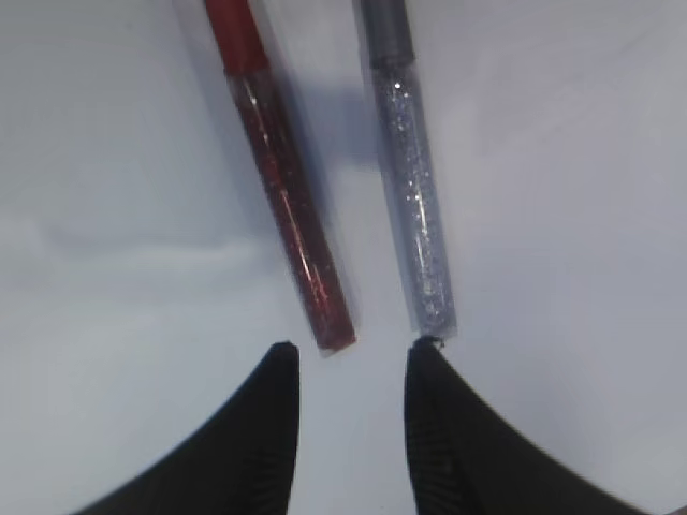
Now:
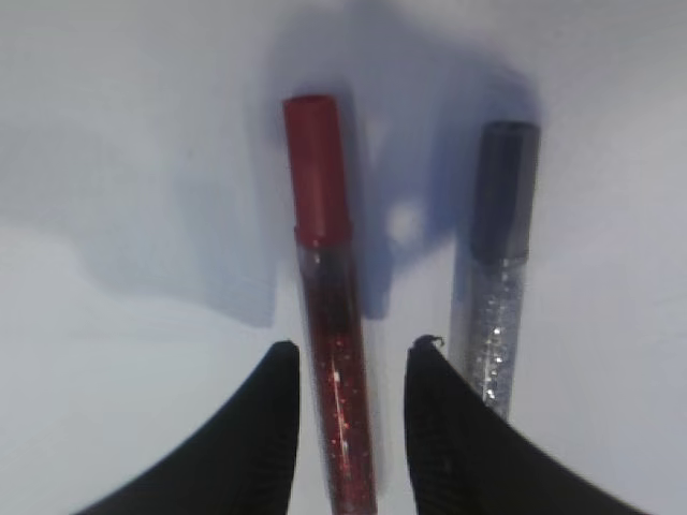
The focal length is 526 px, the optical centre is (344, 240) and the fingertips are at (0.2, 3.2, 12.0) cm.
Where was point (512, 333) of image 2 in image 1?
[425, 147]
